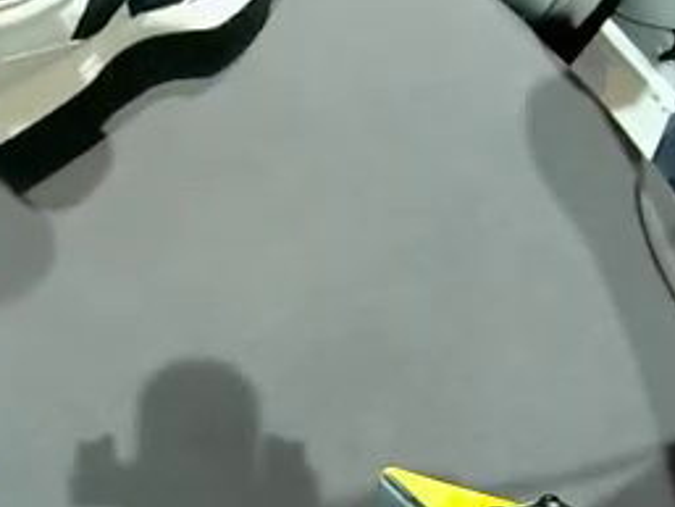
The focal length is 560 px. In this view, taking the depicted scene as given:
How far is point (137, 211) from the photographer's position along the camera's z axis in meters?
0.33

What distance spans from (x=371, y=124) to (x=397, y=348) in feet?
0.54

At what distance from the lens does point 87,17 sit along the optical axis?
0.25 meters

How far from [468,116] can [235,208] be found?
0.701 feet

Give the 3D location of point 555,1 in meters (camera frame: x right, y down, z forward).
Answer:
(0.379, -0.405, 0.802)

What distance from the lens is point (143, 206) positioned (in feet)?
1.10

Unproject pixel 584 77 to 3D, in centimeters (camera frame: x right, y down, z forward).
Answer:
(44.5, -30.1, 87.2)

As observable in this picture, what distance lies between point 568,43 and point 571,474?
81.0cm

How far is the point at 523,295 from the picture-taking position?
1.304 ft

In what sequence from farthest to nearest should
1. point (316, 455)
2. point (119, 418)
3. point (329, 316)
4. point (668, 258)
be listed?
point (668, 258) > point (329, 316) > point (316, 455) > point (119, 418)

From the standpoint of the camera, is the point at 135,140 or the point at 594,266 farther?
the point at 594,266

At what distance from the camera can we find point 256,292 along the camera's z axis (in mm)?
337

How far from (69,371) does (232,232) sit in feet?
0.43

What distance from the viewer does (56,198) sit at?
1.045ft

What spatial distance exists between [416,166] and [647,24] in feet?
3.07

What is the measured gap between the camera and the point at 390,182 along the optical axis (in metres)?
0.39

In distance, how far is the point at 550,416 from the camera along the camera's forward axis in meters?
0.37

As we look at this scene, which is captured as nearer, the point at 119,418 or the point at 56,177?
the point at 119,418

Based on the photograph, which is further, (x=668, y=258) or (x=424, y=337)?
(x=668, y=258)

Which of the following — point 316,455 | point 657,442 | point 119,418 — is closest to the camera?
point 119,418

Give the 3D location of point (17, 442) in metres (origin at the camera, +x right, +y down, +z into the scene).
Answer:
(-0.176, 0.108, 0.262)

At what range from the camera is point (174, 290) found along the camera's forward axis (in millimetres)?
322

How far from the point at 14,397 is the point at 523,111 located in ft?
1.48
